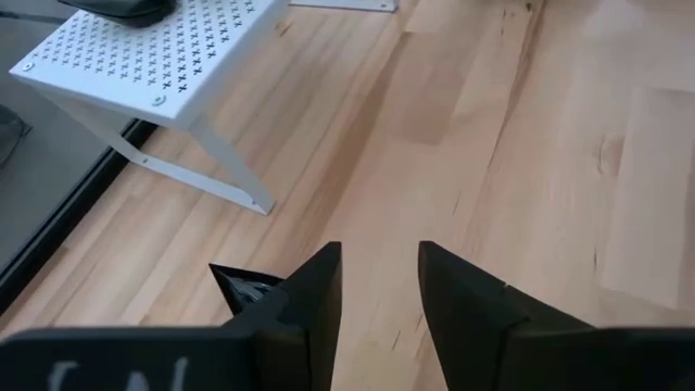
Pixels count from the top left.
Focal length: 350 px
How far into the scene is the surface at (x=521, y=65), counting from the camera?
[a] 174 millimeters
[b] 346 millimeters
[b] 346 millimeters

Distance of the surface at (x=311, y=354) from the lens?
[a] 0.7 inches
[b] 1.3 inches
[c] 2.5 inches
[c] 2.5 inches

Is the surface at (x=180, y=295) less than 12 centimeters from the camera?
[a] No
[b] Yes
[a] No

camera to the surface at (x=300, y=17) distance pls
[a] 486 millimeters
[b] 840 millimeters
[a] 486 millimeters

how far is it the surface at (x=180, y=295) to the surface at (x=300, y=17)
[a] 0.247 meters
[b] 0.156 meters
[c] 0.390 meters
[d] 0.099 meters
[c] 0.390 meters

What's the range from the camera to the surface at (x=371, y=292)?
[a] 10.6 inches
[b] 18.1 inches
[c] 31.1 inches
[a] 10.6 inches

